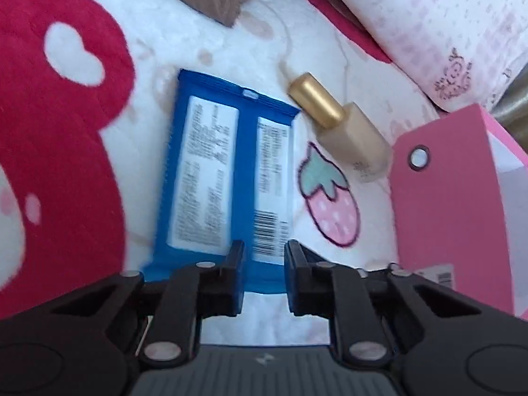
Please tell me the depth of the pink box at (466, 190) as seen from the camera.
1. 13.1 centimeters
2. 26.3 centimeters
2. 26.3 centimeters
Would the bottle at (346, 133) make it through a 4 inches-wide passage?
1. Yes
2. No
1. Yes
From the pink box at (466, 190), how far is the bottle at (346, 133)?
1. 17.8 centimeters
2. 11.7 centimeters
2. 11.7 centimeters
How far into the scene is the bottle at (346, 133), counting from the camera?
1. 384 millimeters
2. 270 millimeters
2. 270 millimeters
